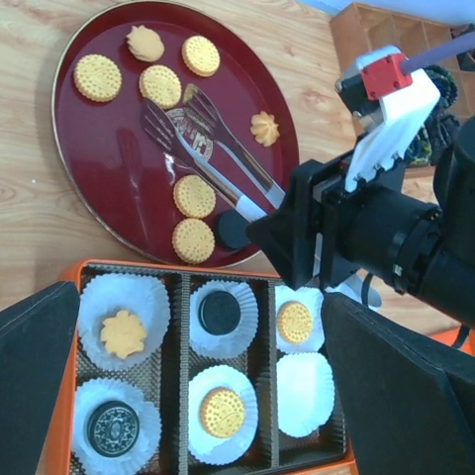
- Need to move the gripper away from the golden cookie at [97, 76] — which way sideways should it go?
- right
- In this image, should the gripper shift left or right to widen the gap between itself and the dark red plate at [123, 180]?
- right
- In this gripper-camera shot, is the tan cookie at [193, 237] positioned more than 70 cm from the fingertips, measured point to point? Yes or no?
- no
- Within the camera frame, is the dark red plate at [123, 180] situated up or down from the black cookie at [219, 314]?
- up
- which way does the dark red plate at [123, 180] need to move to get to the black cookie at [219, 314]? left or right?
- right
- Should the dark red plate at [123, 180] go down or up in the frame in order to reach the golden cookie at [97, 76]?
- up
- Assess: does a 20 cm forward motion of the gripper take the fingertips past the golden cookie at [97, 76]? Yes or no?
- no
